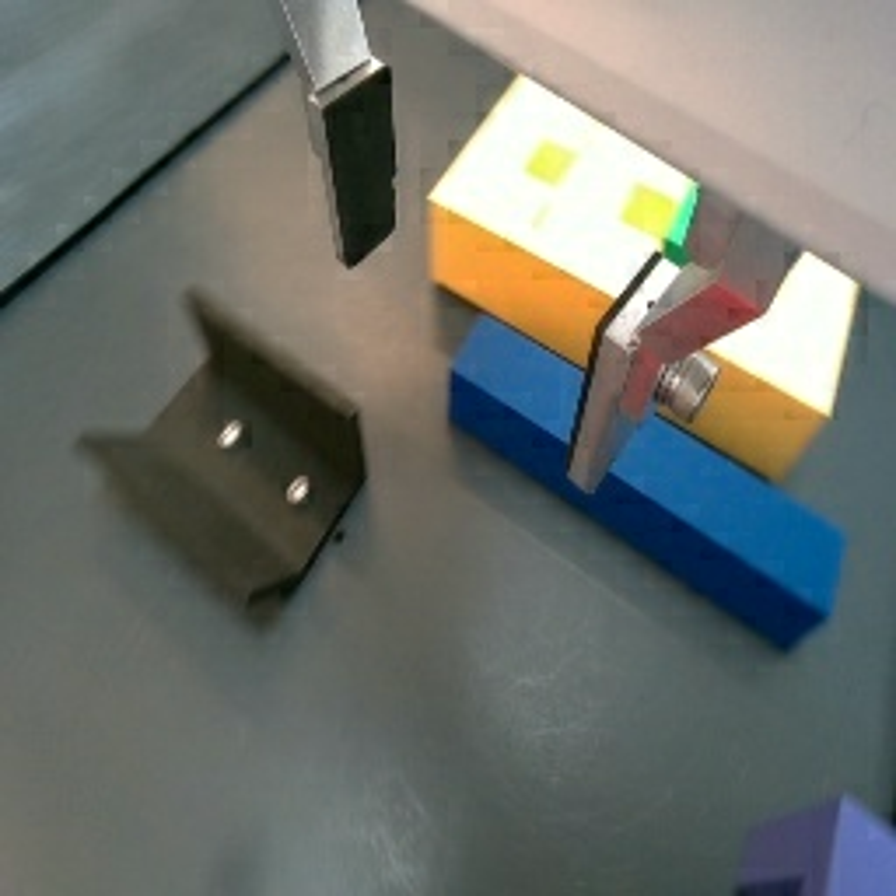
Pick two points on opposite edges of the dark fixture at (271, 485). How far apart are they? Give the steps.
Physical span: about 12.1 cm
Endpoints: (167, 407), (335, 534)
Apparent span = sqrt((335 - 167)^2 + (534 - 407)^2) = 211 px
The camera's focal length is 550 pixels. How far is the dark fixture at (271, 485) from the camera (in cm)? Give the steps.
Depth = focal length * physical span / apparent span = 550 * 12.1 / 211 = 31.5 cm
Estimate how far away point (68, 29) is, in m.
0.383
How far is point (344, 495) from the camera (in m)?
0.296
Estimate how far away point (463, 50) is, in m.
0.500
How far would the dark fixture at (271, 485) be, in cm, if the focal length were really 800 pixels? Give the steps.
Depth = focal length * physical span / apparent span = 800 * 12.1 / 211 = 45.9 cm
